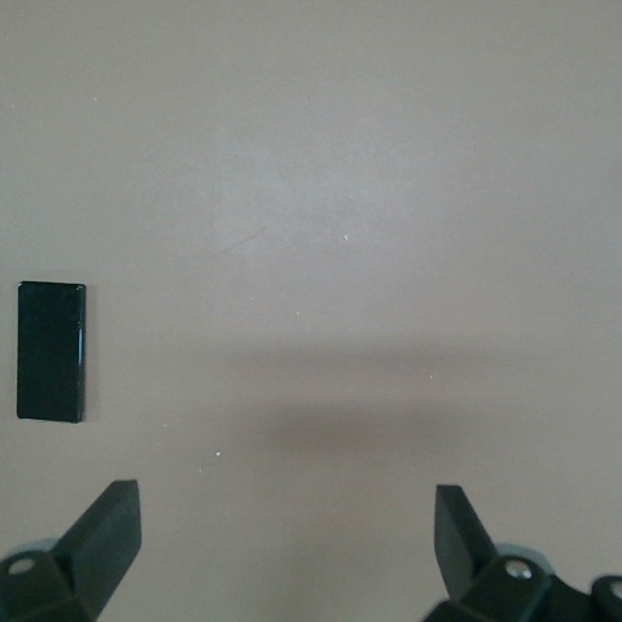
camera range to the black phone located at 51,307:
22 inches
the black phone located at 51,307 grip opening:
3 inches
